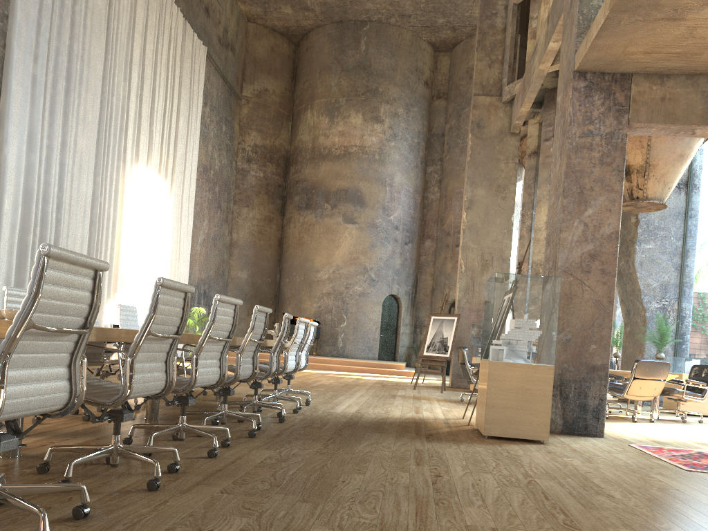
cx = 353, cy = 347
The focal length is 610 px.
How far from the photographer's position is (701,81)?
20.7 feet

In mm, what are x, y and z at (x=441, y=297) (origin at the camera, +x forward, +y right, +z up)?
(21118, 3040, 1738)

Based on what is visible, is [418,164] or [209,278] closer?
[209,278]

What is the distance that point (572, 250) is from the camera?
6.45 m

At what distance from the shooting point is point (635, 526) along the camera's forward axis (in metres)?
2.94

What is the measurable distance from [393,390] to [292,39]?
1625 cm

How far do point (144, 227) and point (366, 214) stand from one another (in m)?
8.37

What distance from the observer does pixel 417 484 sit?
350 cm

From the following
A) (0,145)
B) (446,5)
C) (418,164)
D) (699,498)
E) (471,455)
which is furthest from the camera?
(418,164)

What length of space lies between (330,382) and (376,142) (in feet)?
36.2

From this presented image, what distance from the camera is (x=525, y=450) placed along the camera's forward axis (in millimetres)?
5103

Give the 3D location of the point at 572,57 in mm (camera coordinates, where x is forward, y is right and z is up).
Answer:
(6520, 2341, 3111)

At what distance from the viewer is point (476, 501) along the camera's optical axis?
319 cm

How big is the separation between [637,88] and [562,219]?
1.57 m

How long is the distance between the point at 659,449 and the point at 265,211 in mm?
17807

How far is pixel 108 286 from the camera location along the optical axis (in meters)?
12.5

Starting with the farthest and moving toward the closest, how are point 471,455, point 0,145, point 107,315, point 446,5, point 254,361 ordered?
point 446,5 > point 107,315 > point 0,145 > point 254,361 > point 471,455

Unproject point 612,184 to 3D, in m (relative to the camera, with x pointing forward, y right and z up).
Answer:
(6.41, 2.72, 1.72)

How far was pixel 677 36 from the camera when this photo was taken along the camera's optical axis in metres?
5.62

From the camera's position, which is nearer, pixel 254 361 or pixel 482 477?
pixel 482 477

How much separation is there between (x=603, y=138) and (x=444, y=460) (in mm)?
4162

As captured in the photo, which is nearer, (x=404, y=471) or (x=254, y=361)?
(x=404, y=471)

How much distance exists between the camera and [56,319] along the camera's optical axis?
7.08ft
